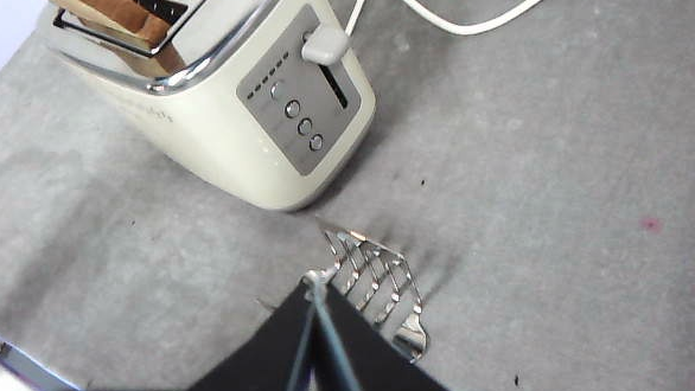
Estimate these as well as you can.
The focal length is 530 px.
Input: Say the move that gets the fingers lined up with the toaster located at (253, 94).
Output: left by 4.7 cm and up by 0.2 cm
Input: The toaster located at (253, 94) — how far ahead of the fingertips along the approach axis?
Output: about 23.8 cm
